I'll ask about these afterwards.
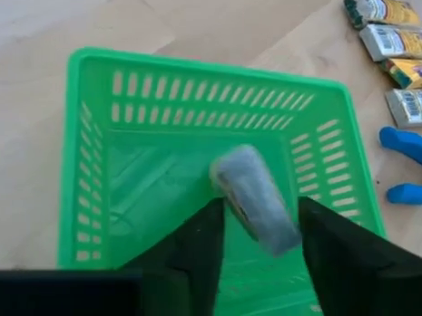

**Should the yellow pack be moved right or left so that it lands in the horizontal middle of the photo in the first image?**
left

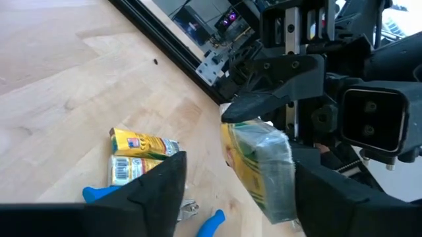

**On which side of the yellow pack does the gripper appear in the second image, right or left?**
right

